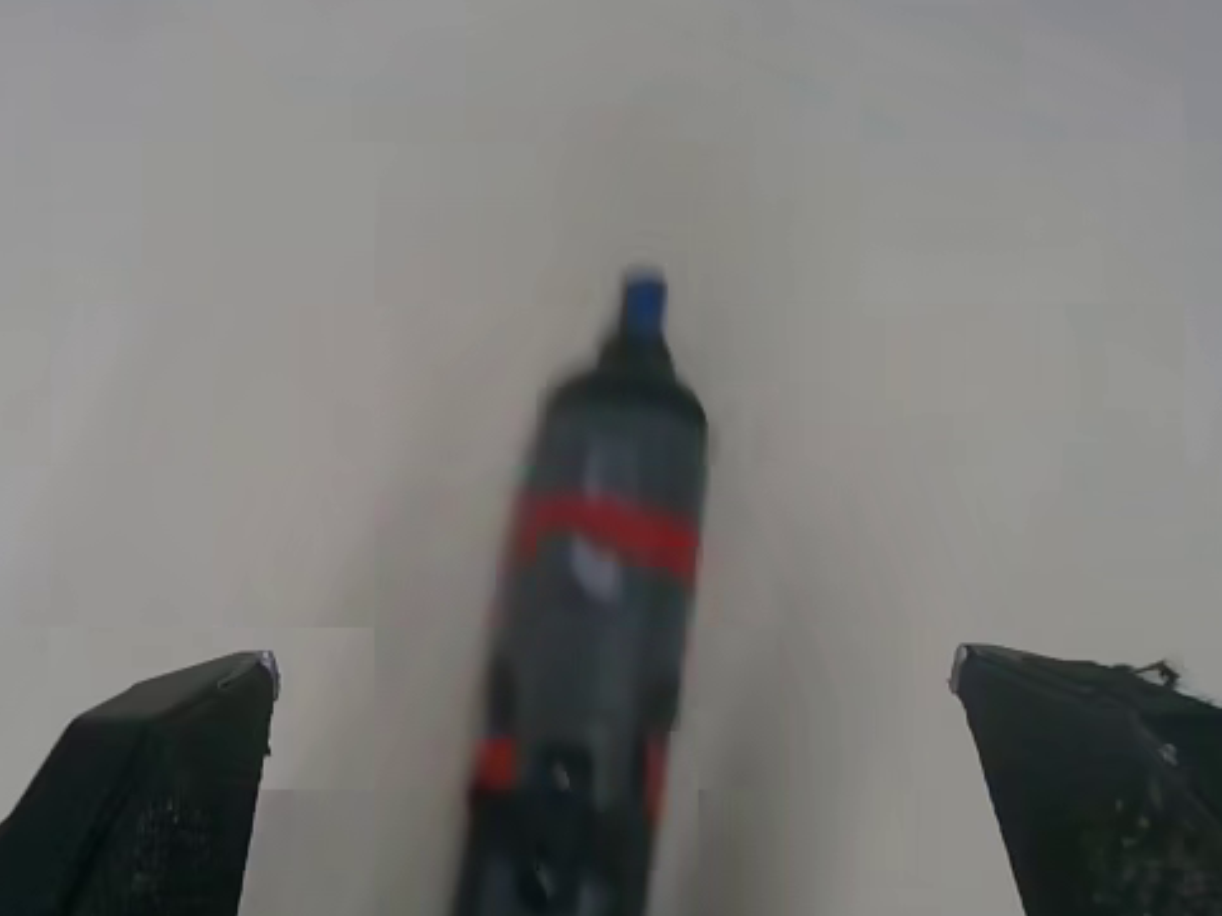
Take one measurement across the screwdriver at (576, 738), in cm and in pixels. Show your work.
Real size ≈ 3.0 cm
Endpoints: (480, 725), (666, 752)
Size in pixels = sqrt((666 - 480)^2 + (752 - 725)^2) = 188 px
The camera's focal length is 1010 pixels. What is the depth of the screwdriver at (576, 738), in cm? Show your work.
Distance = focal length * real size / size in pixels = 1010 * 3.0 / 188 = 16.1 cm
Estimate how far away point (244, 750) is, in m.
0.093
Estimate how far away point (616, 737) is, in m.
0.157
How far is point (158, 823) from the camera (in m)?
0.072
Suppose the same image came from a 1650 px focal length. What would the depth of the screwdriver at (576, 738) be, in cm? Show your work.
Distance = focal length * real size / size in pixels = 1650 * 3.0 / 188 = 26.3 cm
